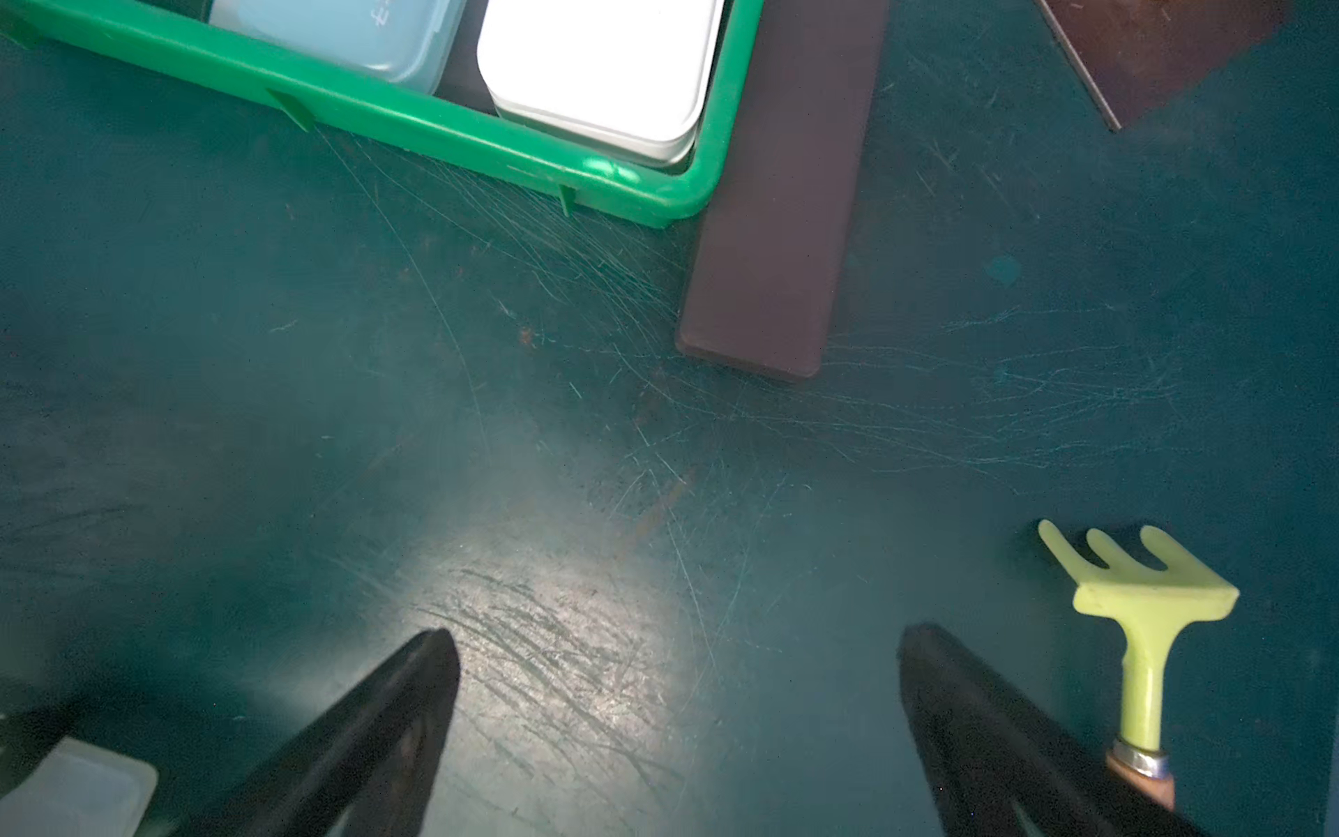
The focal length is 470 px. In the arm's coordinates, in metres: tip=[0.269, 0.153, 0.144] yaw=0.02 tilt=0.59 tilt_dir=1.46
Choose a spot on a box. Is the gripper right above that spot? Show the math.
Box: pixel (435, 123)
Going straight down, the gripper lands at: (646, 546)
Offset right in the image ≈ -0.081 m
Offset up in the image ≈ 0.151 m
Image right, in the arm's axes = (cos(yaw), sin(yaw)) = (cos(0.02), sin(0.02)) = (1.000, 0.020)
Image up, in the arm's axes = (-sin(yaw), cos(yaw)) = (-0.020, 1.000)
Move = offset right × image right + offset up × image up = -0.081 × (1.000, 0.020) + 0.151 × (-0.020, 1.000) = (-0.084, 0.149) m
Target = tip + move = (0.269, 0.153) + (-0.084, 0.149) = (0.185, 0.302) m
Distance to move = √((-0.084)² + 0.149²) = 0.171 m
Lined up (within 0.02 m)? 0.171 ≥ 0.02, so no
